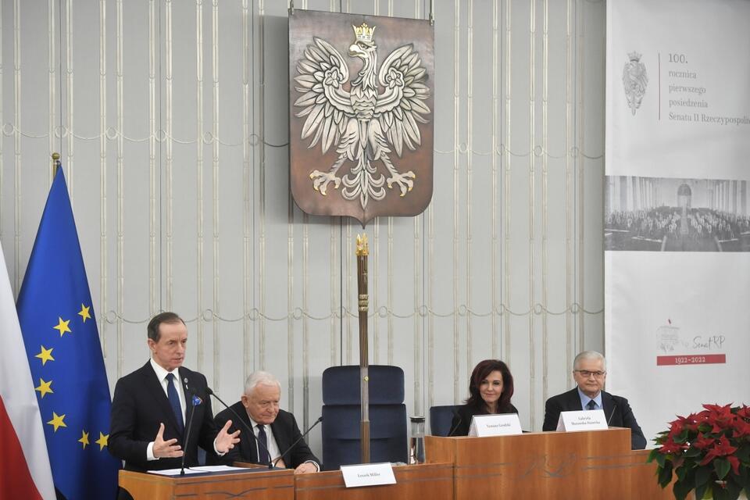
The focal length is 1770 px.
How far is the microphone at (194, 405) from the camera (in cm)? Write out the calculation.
Edges: (197, 395), (182, 475)
Physical span across the view ≈ 30.4 cm
Span in the image = √((197 - 182)² + (475 - 395)²) = 81 px
Depth = focal length · physical span / span in the image = 1770 · 30.4 / 81 = 664.3 cm
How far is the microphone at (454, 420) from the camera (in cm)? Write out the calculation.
Edges: (455, 406), (454, 436)
Physical span across the view ≈ 15.7 cm
Span in the image = √((455 - 454)² + (436 - 406)²) = 30 px
Depth = focal length · physical span / span in the image = 1770 · 15.7 / 30 = 926.3 cm
